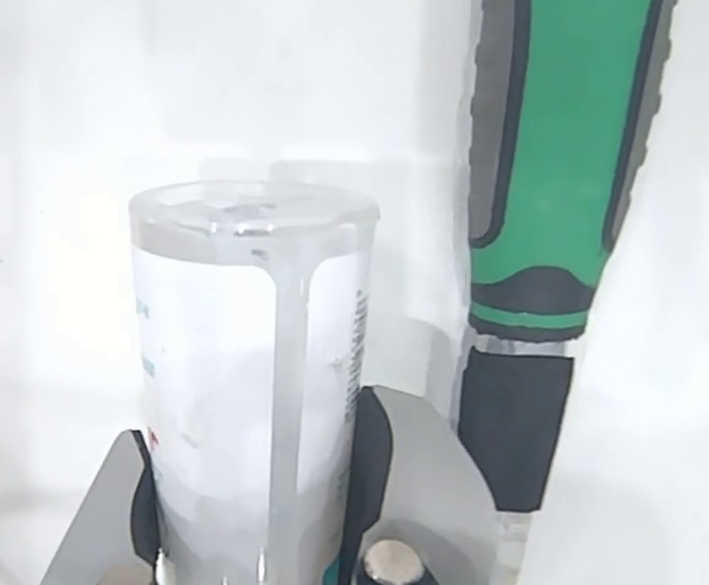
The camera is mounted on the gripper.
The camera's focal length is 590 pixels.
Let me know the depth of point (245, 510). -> Around 9.3 cm
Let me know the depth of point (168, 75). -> Around 13.4 cm
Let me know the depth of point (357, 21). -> Around 12.7 cm
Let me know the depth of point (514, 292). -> Around 11.3 cm
